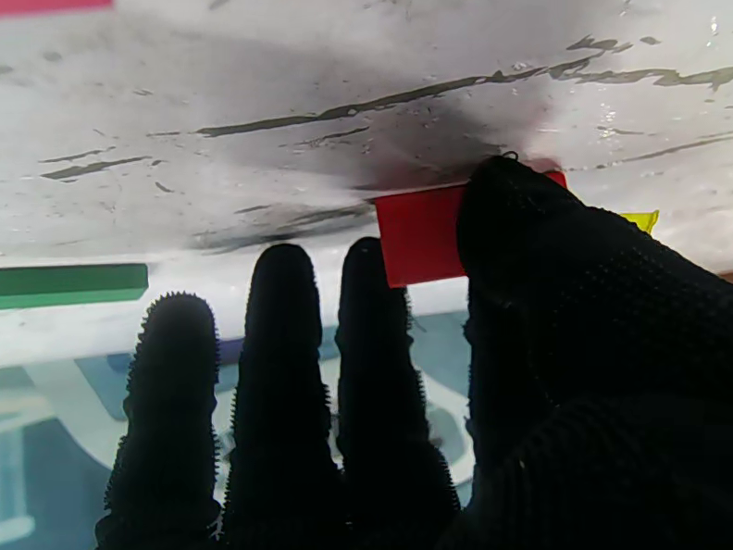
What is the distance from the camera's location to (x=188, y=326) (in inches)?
5.18

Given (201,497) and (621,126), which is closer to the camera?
(621,126)

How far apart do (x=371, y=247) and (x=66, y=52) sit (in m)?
0.082

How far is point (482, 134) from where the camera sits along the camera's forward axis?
0.080 metres

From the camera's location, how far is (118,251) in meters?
0.124

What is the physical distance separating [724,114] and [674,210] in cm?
9.2

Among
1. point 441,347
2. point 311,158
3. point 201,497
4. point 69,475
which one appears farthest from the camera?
point 441,347

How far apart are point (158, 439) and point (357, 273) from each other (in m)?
0.057

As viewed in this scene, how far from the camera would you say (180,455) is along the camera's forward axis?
0.118 metres

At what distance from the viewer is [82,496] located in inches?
20.71

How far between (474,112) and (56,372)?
1.923 feet

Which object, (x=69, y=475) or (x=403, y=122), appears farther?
(x=69, y=475)

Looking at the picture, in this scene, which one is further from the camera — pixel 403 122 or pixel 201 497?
pixel 201 497

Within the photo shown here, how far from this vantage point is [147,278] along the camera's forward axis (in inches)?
5.62

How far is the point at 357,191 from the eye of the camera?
100 millimetres

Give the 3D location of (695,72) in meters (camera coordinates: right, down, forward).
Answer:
(0.048, -0.030, 0.068)

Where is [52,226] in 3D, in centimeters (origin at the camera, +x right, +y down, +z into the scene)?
(-5.8, -0.9, 10.1)

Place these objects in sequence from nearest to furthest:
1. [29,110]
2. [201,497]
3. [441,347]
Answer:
[29,110] → [201,497] → [441,347]

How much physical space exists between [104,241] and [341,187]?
0.054 meters

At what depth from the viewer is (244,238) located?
125 millimetres

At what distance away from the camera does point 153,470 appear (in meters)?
0.114

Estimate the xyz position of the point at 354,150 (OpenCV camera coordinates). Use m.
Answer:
(-0.002, -0.020, 0.080)

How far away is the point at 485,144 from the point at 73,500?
1.904ft
